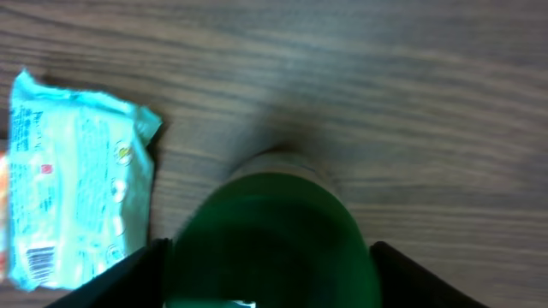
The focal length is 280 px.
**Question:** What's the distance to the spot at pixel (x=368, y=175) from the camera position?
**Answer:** 159 millimeters

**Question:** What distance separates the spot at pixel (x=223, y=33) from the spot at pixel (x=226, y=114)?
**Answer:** 44 millimeters

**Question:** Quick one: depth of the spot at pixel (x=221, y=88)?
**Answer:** 156 millimeters

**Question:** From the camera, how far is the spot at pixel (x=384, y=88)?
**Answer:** 152 millimeters

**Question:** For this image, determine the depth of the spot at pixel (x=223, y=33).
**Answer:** 152 millimeters

